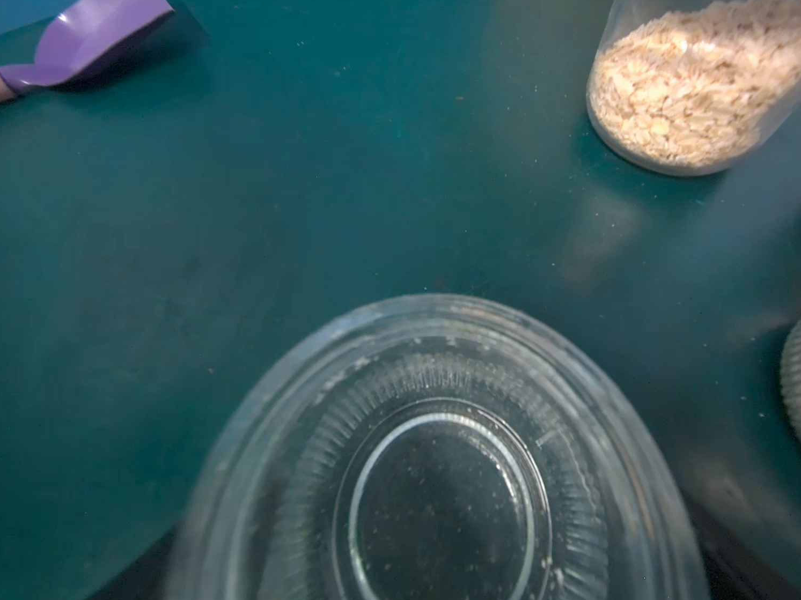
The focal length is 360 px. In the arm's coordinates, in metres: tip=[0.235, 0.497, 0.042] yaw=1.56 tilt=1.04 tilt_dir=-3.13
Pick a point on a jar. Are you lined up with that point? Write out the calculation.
Jar: at (716, 50)
Going straight down, the gripper lands at: (440, 486)
Gap right in the picture ≈ 0.097 m
Gap up in the picture ≈ 0.121 m
Picture right, in the arm's axes = (cos(yaw), sin(yaw)) = (cos(1.56), sin(1.56)) = (0.011, 1.000)
Picture up, in the arm's axes = (-sin(yaw), cos(yaw)) = (-1.000, 0.011)
Move = gap right × picture right + gap up × picture up = 0.097 × (0.011, 1.000) + 0.121 × (-1.000, 0.011) = (-0.120, 0.098) m
New position = tip + move = (0.235, 0.497) + (-0.120, 0.098) = (0.115, 0.595) m
Distance to move = √((-0.120)² + 0.098²) = 0.155 m
Lined up (within 0.02 m)? 0.155 ≥ 0.02, so no
